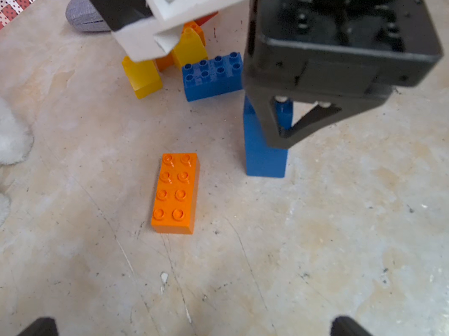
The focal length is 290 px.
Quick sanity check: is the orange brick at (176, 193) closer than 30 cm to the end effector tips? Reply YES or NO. YES
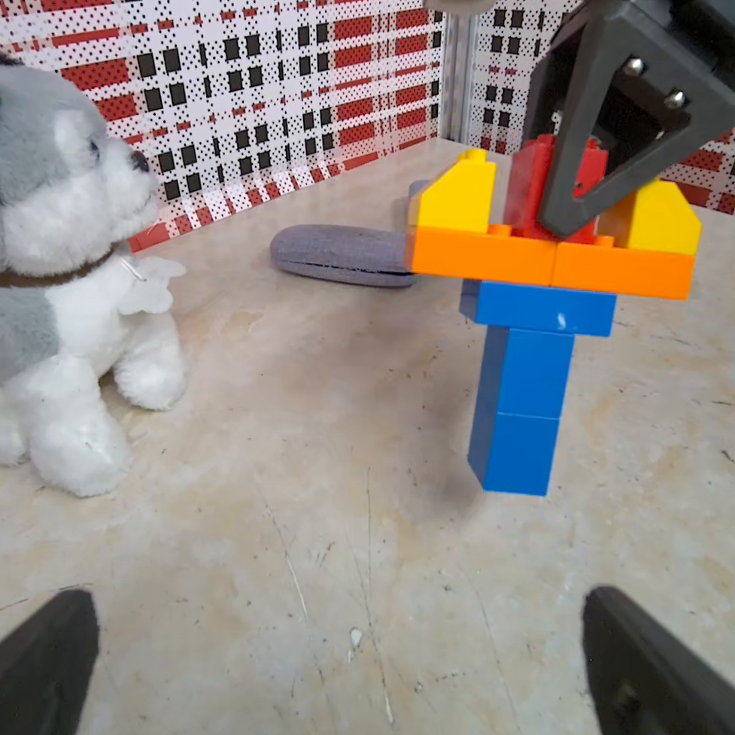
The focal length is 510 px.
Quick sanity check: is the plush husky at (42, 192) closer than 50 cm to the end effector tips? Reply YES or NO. YES
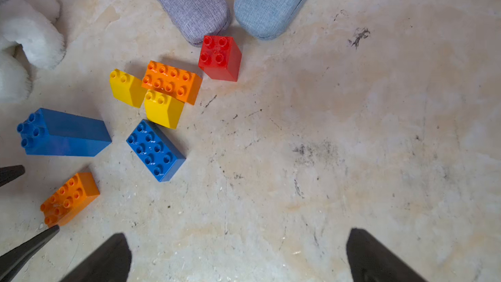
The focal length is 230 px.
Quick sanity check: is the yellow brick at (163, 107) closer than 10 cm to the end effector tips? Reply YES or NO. NO
